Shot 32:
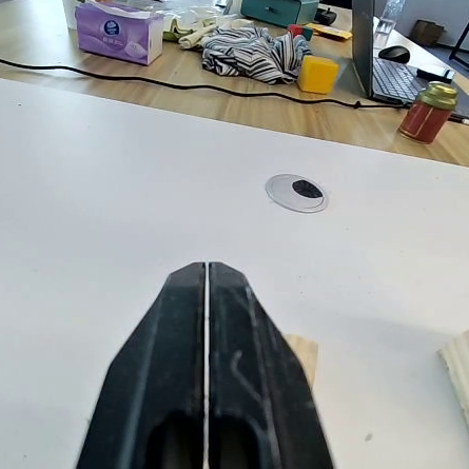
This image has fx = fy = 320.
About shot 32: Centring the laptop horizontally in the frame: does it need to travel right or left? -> left
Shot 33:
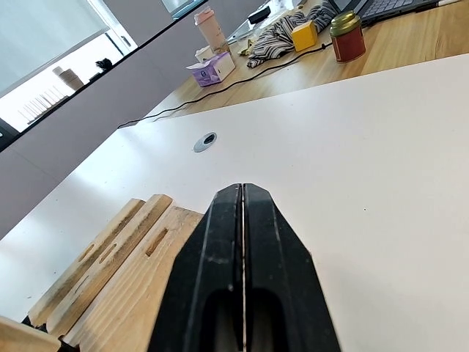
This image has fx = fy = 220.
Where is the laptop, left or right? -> right
